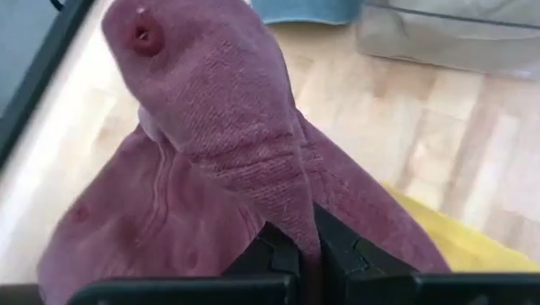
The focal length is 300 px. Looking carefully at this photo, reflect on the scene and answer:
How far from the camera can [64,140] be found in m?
0.397

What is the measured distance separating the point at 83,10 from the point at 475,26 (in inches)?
19.79

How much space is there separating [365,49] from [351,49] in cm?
2.0

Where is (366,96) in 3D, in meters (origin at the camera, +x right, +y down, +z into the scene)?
(0.115, -0.066, 0.353)

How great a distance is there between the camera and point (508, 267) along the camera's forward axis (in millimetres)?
295

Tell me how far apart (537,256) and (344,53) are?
0.297 meters

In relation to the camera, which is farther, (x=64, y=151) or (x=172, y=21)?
(x=64, y=151)

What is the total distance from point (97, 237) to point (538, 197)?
1.308 feet

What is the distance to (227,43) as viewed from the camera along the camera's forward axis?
0.078 meters

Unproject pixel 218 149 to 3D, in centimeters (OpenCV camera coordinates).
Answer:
(-1.3, -0.1, 7.6)

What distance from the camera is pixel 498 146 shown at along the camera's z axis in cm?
32.2

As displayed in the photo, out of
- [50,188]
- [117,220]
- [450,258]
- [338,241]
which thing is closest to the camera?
[338,241]

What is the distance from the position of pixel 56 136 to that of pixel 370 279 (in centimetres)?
46.9

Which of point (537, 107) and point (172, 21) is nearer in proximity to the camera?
point (172, 21)

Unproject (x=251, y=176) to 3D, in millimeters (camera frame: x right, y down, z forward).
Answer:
(-5, 6, 76)

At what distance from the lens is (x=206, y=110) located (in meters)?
0.076

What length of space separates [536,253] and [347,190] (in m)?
0.310

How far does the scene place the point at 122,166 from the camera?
0.151 meters

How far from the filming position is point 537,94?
32.7 cm

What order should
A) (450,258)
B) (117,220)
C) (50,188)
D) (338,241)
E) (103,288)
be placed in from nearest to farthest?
(103,288) < (338,241) < (117,220) < (450,258) < (50,188)

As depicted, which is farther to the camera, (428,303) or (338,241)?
(338,241)

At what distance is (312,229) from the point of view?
7.8 centimetres

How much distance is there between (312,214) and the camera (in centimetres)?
8.0
